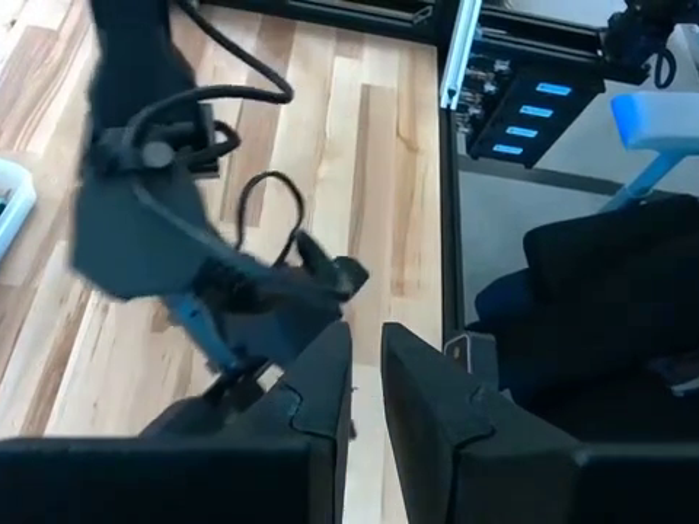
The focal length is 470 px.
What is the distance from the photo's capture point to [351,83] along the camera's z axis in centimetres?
57.1

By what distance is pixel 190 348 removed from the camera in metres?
0.40

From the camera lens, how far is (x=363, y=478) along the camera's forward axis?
0.38 meters

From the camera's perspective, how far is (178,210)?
0.22m

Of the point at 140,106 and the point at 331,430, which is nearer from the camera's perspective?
the point at 331,430

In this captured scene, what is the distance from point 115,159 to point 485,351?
308mm

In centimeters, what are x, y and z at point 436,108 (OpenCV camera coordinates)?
(10.5, -18.8, 58.3)

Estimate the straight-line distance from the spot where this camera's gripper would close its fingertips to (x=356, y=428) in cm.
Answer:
31.0

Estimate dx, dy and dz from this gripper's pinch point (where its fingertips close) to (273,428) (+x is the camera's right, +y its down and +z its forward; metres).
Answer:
(-0.015, 0.002, -0.049)

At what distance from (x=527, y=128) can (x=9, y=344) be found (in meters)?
0.73

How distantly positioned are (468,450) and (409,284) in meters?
0.41

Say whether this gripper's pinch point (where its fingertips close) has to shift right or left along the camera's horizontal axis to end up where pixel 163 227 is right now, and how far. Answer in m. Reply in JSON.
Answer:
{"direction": "left", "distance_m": 0.091}

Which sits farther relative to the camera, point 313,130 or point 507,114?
point 507,114

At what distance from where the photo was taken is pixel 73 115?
1.553 ft

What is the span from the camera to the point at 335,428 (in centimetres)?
6.7

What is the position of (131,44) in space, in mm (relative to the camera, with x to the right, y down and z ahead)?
(-124, -124, 261)

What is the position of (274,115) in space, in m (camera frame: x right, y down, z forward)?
(-0.085, -0.164, 0.526)

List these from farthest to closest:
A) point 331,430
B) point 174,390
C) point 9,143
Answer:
point 9,143 > point 174,390 > point 331,430

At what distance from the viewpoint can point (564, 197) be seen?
1.62m

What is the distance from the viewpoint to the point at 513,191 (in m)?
1.58

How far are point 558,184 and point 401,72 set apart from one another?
1228 millimetres

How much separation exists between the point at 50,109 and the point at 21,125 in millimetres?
33

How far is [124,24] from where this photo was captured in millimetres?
257

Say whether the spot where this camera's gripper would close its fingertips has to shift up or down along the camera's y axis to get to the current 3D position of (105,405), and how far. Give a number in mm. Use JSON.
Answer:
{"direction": "down", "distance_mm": 94}

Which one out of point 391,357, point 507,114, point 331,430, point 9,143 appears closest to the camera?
point 331,430

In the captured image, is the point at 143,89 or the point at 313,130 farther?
the point at 313,130

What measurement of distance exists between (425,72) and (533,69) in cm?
16.9
